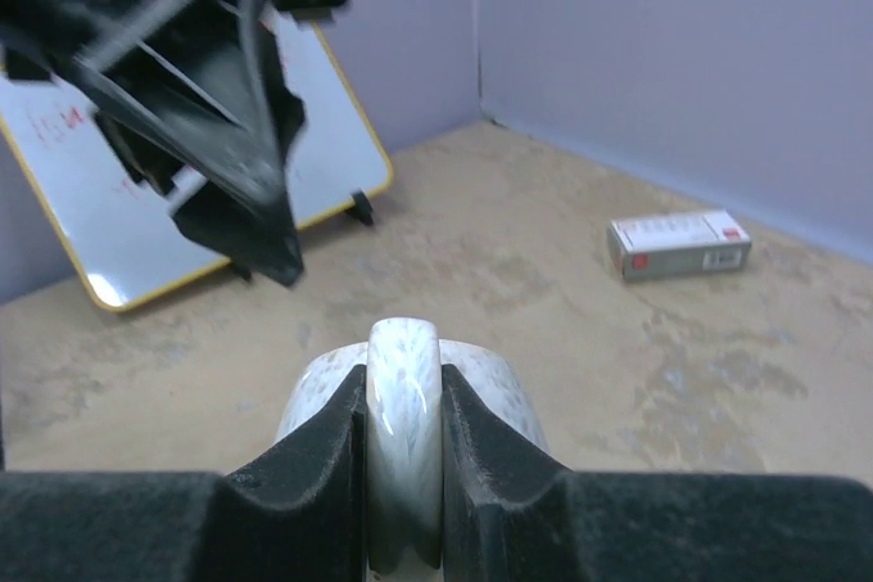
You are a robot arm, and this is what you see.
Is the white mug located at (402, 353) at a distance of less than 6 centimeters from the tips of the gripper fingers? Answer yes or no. yes
